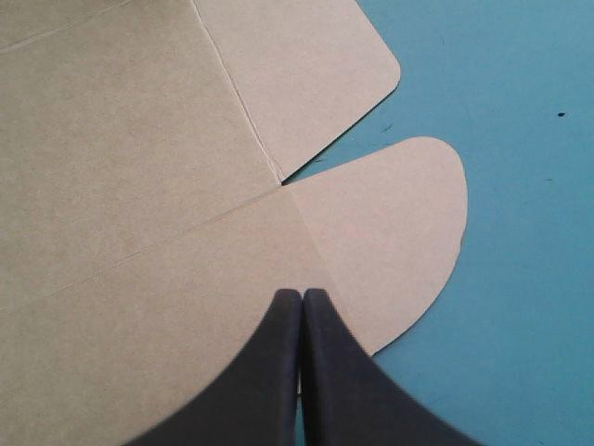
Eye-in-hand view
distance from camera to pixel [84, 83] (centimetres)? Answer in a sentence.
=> In camera coordinates, pixel [84, 83] has a depth of 27.5cm.
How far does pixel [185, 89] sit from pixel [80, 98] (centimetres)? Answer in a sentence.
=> The distance from pixel [80, 98] to pixel [185, 89] is 6.1cm.
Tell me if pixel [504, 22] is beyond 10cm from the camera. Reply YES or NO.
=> YES.
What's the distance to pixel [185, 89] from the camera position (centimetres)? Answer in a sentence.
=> Pixel [185, 89] lies at roughly 27.1cm from the camera.
